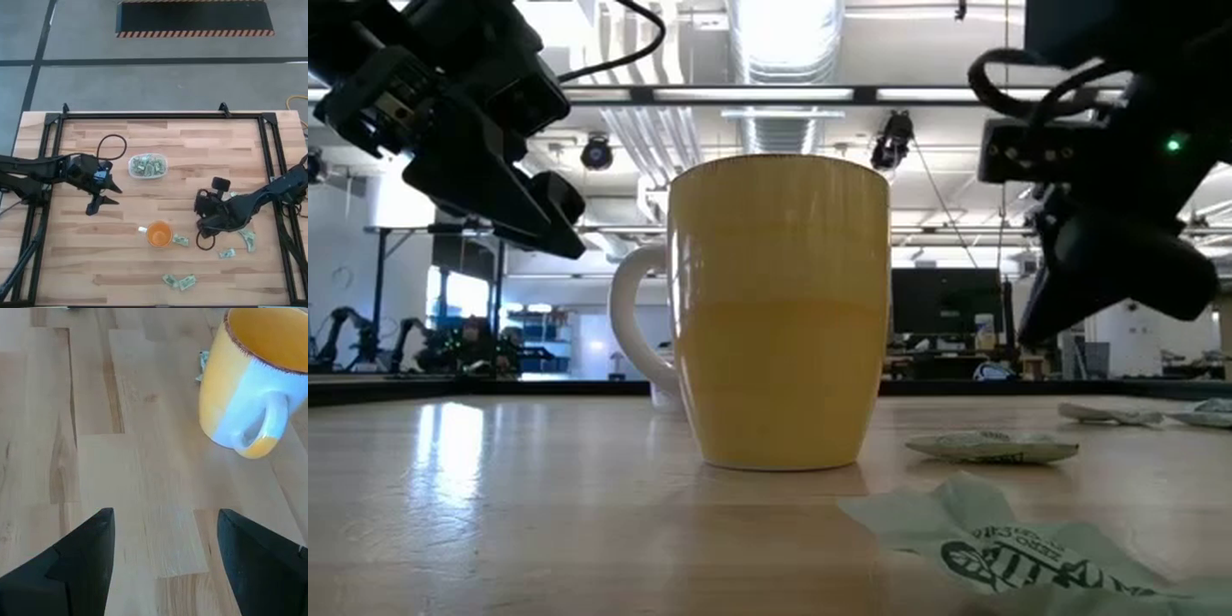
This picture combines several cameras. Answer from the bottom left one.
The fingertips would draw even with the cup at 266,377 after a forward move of 10.4 cm.
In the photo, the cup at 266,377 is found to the right of the gripper.
